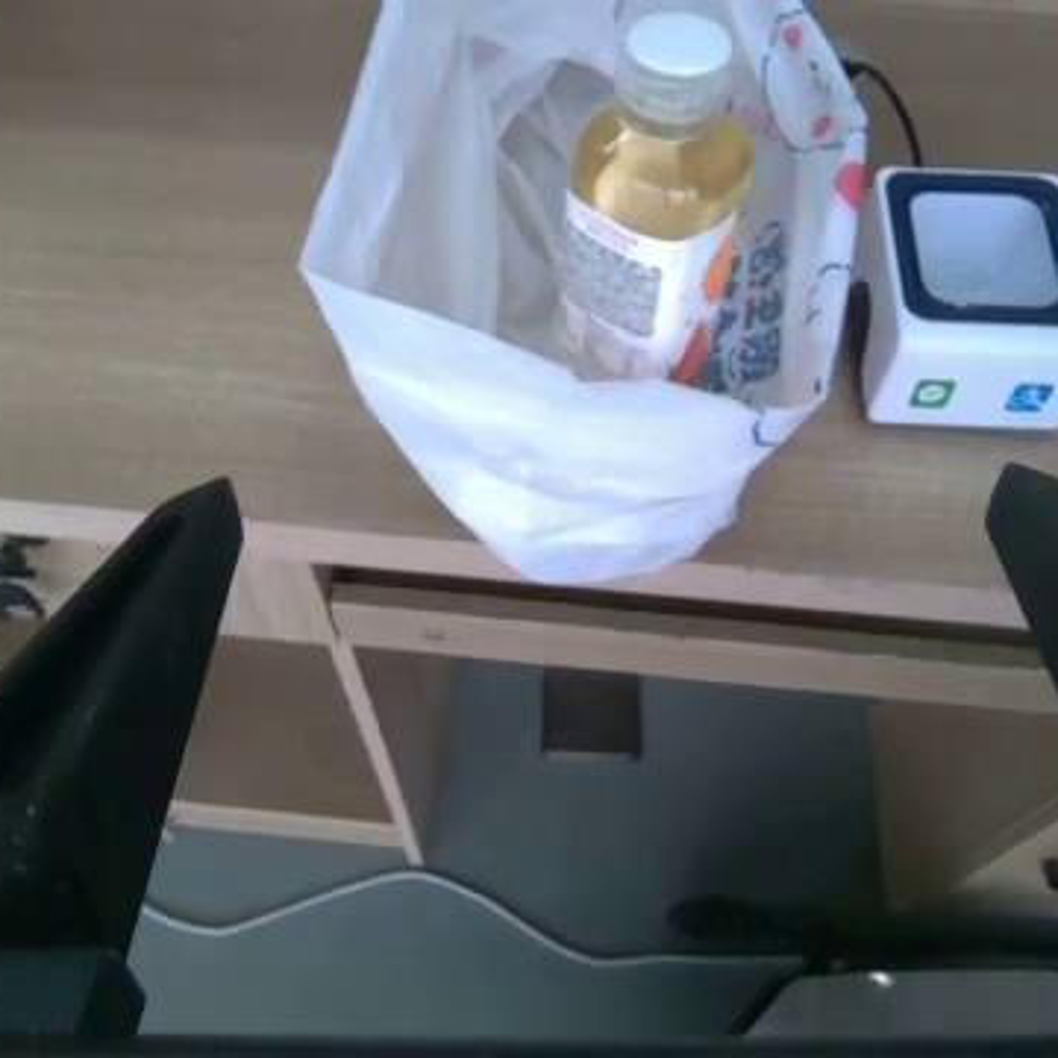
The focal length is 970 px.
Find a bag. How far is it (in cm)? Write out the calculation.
Pixel: (589, 471)
Opposite edges: (312, 290), (844, 290)
Apparent span = 844 - 312 = 532 px
Actual span ≈ 21.1 cm
Distance = focal length · actual span / apparent span = 970 · 21.1 / 532 = 38.5 cm
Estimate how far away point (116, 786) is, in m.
0.093
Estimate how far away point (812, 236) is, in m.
0.407
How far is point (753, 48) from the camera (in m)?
0.457
